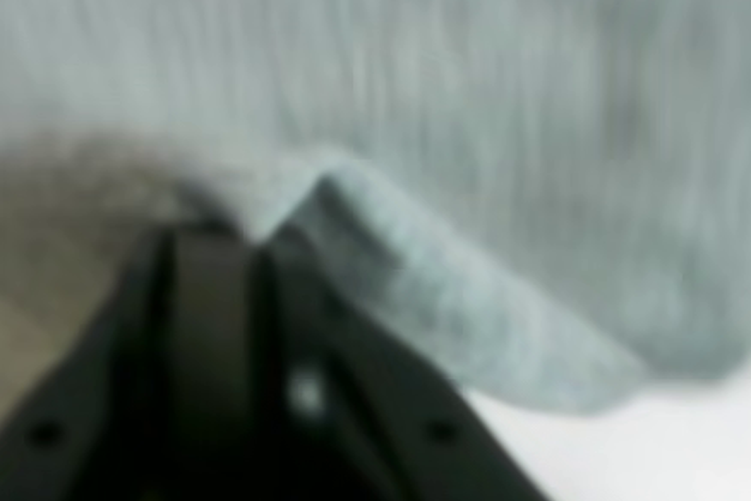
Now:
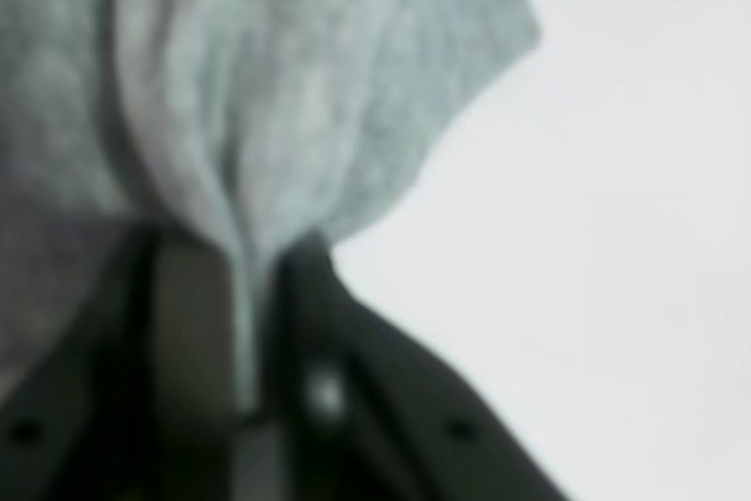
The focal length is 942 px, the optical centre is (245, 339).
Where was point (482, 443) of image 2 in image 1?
on the gripper
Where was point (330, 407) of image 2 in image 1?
on the gripper
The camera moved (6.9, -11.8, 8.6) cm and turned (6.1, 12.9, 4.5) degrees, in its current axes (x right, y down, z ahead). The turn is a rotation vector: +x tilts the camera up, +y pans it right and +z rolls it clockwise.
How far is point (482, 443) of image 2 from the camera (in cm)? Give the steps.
Same point in image 1: it moves with the camera, so can't triangulate
Depth by eye ≈ 8.1 cm
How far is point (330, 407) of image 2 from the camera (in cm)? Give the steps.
Same point in image 1: it moves with the camera, so can't triangulate
Depth by eye ≈ 8.9 cm
